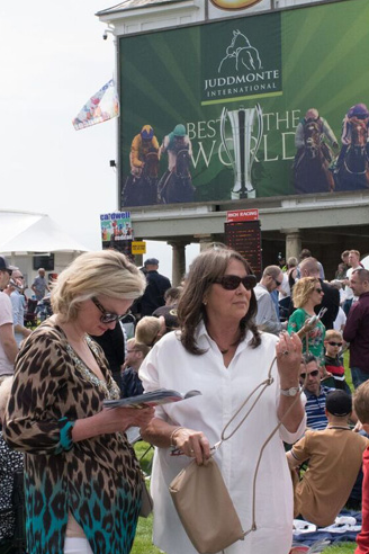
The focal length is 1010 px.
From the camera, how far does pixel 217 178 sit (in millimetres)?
34657

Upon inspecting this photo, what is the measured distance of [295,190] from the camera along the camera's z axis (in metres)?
33.0

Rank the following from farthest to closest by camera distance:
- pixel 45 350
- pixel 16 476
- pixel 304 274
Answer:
1. pixel 304 274
2. pixel 16 476
3. pixel 45 350

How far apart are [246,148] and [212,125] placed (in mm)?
1617

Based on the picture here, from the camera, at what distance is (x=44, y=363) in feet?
11.3

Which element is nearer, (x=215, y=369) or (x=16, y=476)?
(x=215, y=369)

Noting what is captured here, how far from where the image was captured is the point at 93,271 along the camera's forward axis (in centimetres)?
354

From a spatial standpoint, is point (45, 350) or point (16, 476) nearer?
point (45, 350)

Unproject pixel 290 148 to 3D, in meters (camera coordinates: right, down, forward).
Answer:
(3.49, -4.22, 32.97)

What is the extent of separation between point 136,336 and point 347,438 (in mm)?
4061

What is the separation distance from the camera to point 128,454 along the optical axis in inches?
145

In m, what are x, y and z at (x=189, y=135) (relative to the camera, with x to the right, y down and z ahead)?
(0.18, -4.93, 35.10)

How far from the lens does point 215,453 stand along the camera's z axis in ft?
12.5

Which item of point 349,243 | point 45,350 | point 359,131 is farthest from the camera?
point 349,243

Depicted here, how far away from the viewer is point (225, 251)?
13.0 ft

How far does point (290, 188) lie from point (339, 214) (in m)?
1.90

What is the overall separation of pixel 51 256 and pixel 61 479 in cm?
3275

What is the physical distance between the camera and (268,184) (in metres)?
33.7

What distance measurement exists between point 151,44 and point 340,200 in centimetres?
944

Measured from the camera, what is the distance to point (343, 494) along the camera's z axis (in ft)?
22.0

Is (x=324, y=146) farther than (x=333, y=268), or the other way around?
(x=333, y=268)

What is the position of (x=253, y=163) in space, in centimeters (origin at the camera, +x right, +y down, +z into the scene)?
(233, -381, 3391)

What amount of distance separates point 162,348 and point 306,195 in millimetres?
29109
